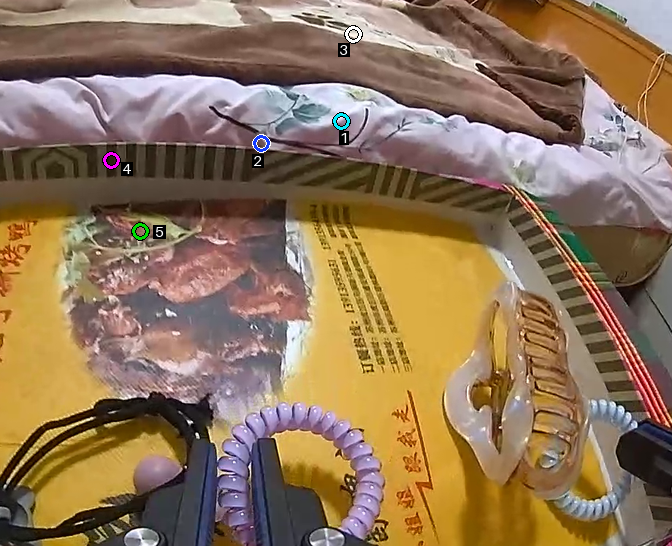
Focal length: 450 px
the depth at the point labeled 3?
About 0.900 m.
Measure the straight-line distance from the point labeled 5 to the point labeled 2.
About 0.309 m.
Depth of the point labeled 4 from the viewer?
About 0.203 m.
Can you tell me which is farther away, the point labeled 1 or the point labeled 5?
The point labeled 1.
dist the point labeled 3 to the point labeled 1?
About 0.521 m.
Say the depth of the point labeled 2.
About 0.486 m.
